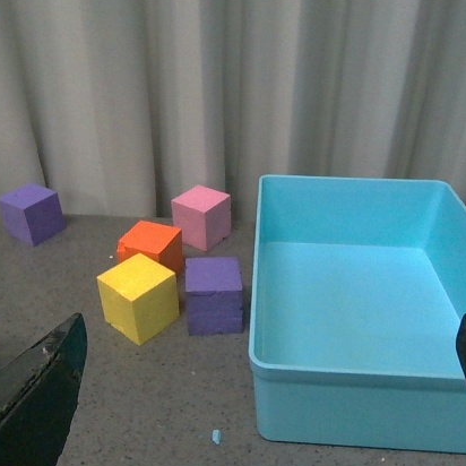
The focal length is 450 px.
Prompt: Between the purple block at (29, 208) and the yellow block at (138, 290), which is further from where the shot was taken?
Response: I think the purple block.

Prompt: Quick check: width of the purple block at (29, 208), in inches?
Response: It measures about 3.4 inches.

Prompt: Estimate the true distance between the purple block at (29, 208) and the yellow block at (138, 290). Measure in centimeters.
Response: Approximately 26.5 centimeters.

